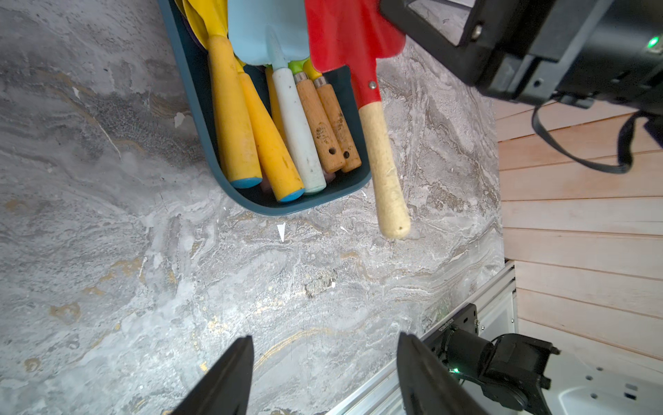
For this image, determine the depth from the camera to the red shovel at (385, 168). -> 13.8 centimetres
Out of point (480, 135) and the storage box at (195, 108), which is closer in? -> The storage box at (195, 108)
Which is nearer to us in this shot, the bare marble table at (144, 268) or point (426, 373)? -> Point (426, 373)
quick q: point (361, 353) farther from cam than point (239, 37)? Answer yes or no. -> Yes
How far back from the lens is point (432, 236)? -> 39.3 centimetres
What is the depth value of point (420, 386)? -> 7.4 centimetres
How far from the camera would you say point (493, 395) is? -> 33.3 centimetres
